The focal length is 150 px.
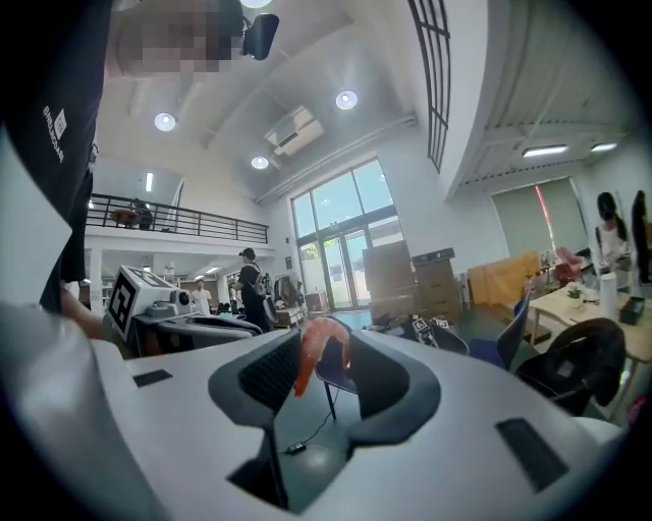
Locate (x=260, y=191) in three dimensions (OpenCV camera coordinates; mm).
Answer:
(-2763, -2725, 5841)

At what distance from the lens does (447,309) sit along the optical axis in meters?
1.928

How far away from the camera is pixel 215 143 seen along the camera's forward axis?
367.1 cm

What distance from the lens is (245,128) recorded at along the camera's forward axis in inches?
139.67

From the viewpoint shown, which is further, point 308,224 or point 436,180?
point 308,224

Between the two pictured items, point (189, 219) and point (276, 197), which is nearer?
point (189, 219)

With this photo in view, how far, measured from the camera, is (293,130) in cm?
313.3

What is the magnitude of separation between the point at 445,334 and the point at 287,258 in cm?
521.8

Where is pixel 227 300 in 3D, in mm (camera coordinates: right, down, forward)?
(-4927, 2189, 6741)

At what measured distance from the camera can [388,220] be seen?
13.071 ft

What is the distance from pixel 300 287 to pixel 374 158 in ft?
15.363

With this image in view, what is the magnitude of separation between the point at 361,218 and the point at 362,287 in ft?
6.663

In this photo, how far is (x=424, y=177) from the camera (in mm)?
3213

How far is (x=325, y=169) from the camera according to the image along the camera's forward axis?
15.418 ft

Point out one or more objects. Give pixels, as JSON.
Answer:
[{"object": "pink shrimp", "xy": [319, 354]}]

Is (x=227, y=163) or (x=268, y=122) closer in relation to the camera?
(x=268, y=122)

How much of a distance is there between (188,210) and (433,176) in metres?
6.680

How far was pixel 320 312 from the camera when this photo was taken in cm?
459.2
